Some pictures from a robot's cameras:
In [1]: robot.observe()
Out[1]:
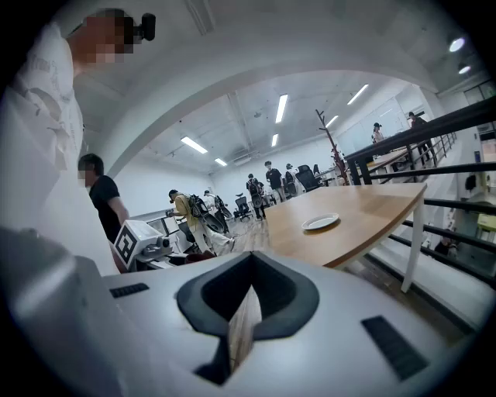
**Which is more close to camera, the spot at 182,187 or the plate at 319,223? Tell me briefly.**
The plate at 319,223 is closest.

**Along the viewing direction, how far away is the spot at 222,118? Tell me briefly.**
Depth: 9.3ft.

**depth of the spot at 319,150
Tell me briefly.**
It's roughly 14.8ft from the lens.

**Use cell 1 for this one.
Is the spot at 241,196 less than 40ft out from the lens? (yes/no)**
Yes

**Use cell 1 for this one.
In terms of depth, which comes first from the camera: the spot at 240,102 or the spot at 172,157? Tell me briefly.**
The spot at 240,102 is nearer.

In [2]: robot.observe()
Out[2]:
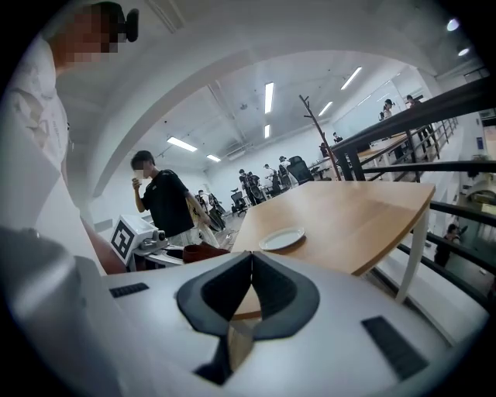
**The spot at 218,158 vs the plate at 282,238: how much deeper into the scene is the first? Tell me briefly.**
By about 15.0ft.

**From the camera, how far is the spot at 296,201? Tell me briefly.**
2.4ft from the camera.

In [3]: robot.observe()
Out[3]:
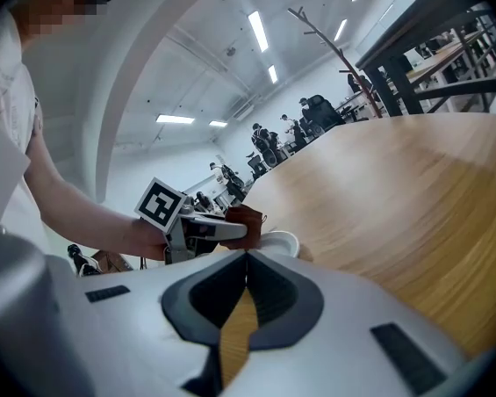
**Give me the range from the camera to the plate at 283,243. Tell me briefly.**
About 0.8ft from the camera.

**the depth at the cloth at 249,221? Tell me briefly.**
Around 0.8ft.

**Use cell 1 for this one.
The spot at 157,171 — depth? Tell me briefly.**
Approximately 9.6ft.

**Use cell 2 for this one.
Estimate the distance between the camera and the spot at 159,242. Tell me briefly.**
Maybe 0.6ft.

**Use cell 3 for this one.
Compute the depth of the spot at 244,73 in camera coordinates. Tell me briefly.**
About 9.5ft from the camera.

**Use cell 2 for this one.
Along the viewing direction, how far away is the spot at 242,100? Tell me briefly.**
About 8.7ft from the camera.

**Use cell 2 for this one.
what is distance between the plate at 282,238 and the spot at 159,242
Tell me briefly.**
Somewhere around 1.2ft.

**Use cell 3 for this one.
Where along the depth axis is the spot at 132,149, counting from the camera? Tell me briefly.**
Its depth is about 8.5ft.

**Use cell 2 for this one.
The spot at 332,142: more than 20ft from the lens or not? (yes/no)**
No

